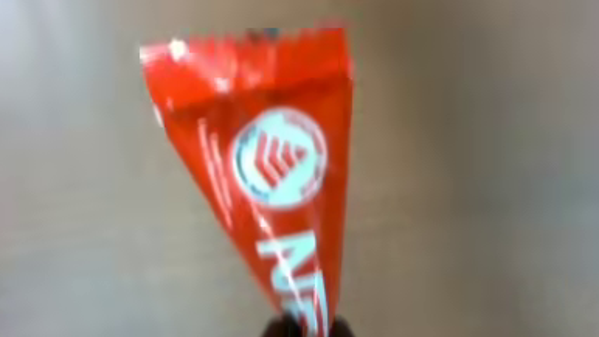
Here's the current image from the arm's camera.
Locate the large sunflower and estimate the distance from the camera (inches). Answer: not in view
Range to the spot at pixel (151, 154)? A rough figure will do. Answer: 6 inches
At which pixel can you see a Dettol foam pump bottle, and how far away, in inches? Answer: no Dettol foam pump bottle in view
